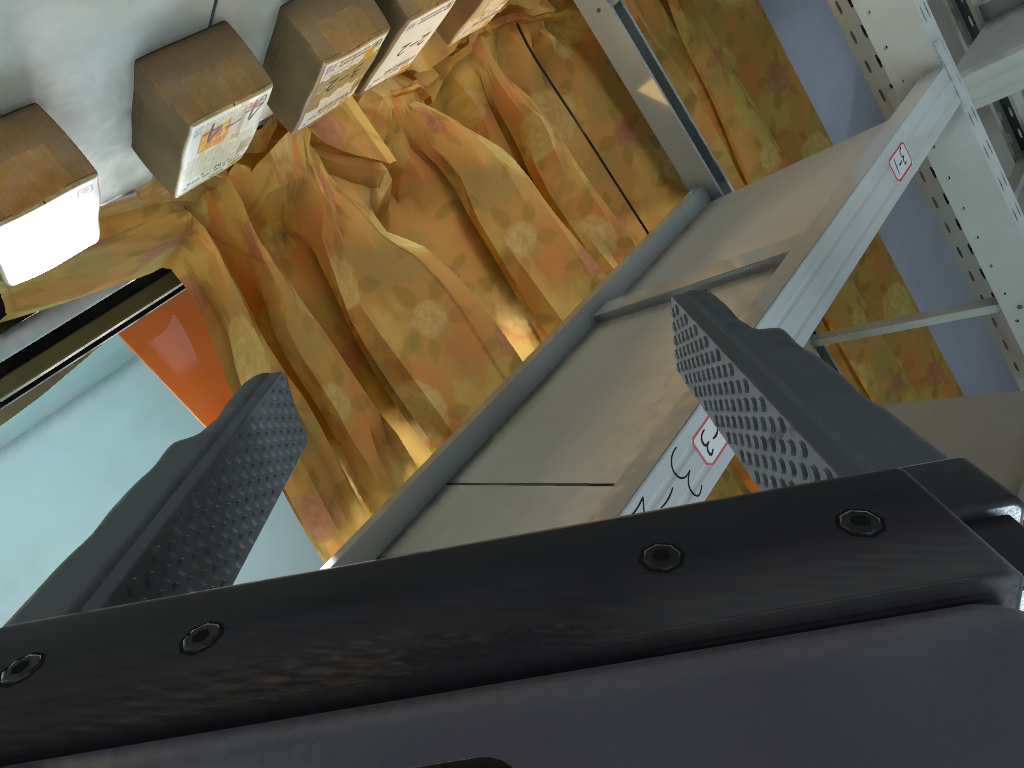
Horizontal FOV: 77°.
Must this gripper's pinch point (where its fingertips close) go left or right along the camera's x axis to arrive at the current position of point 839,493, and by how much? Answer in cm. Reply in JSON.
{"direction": "right", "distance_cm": 4.5}

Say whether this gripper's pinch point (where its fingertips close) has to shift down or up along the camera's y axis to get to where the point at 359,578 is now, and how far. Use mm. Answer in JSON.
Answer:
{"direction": "down", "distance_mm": 26}

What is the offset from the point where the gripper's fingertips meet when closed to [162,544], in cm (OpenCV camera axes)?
(-5.4, 3.2, -7.1)

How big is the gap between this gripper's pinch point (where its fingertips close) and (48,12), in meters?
0.358

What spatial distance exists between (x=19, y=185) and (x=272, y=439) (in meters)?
0.369

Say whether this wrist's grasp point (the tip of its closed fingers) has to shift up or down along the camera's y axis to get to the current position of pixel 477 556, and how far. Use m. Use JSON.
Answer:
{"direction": "down", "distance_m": 0.023}

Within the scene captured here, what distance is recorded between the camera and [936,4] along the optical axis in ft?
5.178

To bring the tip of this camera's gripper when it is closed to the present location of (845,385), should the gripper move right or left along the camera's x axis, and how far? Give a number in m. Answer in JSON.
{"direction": "right", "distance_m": 0.068}

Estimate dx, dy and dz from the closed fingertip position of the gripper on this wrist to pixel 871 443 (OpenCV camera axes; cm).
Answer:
(6.2, 1.3, -8.9)

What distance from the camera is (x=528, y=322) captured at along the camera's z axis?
108.5 cm

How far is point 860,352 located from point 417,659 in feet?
5.221

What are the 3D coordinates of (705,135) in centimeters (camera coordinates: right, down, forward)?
(37.9, -48.7, 125.8)

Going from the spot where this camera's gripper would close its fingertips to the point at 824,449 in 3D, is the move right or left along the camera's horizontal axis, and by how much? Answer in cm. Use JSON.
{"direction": "right", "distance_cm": 5.6}

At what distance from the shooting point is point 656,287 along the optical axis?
0.877 m

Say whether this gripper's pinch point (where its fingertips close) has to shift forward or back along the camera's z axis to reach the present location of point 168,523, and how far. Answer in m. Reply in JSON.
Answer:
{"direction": "back", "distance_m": 0.068}

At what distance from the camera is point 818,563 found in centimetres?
6.3

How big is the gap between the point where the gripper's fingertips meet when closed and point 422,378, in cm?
70.1

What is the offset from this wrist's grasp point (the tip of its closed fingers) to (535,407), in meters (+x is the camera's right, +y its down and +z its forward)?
(0.039, 0.034, 0.643)

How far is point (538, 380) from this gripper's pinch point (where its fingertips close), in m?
0.709

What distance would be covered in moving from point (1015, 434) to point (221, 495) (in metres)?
1.155
